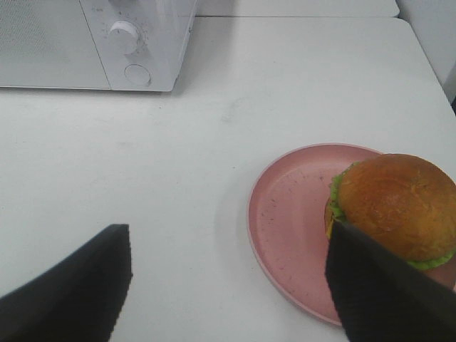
- Would lifting the microwave near [73, 44] straight up in the picture leave it on the left side of the image?
= yes
- Before grasping, the arm should get the microwave near [73, 44] into the image centre. Should the camera yaw right or left?
= left
